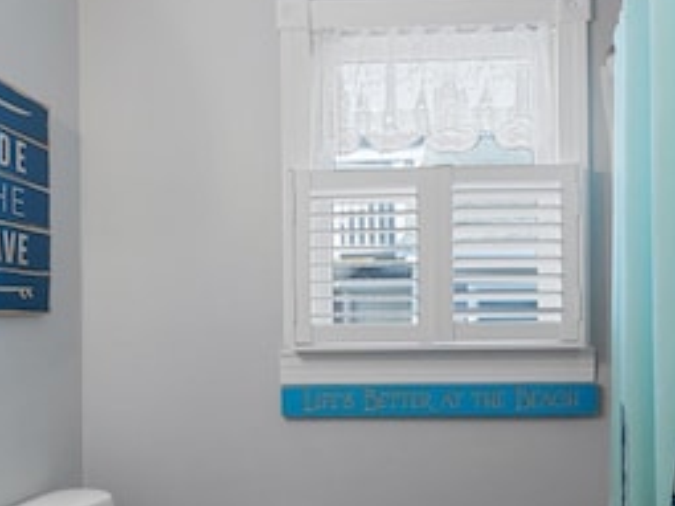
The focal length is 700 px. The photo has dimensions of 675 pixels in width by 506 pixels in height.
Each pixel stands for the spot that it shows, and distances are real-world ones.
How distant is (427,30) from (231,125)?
2.05 feet

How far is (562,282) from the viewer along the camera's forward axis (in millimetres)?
1884

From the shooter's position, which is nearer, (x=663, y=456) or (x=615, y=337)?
(x=663, y=456)

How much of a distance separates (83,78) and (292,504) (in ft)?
4.48

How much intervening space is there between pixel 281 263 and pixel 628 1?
1.14 m

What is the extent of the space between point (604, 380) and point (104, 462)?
4.78ft

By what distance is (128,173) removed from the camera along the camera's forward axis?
2.12m

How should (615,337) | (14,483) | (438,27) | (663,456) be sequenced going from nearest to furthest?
1. (663,456)
2. (615,337)
3. (14,483)
4. (438,27)

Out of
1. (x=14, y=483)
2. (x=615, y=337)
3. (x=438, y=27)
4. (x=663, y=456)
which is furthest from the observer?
(x=438, y=27)

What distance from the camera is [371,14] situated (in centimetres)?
205

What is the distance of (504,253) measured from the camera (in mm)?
1912

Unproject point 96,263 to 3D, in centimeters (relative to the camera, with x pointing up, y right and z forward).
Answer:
(-4, -68, 211)

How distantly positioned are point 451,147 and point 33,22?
1.13 m

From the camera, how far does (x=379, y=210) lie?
198 centimetres

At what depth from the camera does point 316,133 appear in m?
2.05

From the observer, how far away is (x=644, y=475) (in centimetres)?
112

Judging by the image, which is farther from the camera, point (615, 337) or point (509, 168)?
point (509, 168)

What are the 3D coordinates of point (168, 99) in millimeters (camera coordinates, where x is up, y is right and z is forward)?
(429, -471, 2117)

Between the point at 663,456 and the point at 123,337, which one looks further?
the point at 123,337

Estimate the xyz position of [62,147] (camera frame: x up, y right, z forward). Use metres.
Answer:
(0.28, -0.74, 2.04)

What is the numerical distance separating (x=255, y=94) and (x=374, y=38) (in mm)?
379

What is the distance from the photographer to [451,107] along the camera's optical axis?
6.59 feet

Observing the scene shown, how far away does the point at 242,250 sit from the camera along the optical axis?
2057mm
